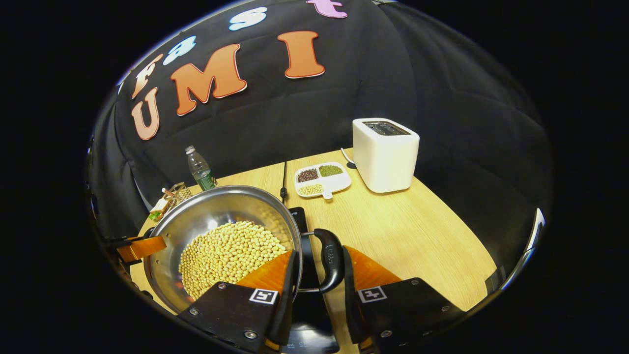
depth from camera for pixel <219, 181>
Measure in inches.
23.2 in.
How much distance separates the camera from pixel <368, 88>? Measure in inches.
20.5 in.
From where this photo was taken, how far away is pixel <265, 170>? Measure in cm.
58.7 cm.
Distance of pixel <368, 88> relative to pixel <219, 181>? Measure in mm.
777 mm.
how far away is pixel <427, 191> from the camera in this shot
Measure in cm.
32.6 cm.
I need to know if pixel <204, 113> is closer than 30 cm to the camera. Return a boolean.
False
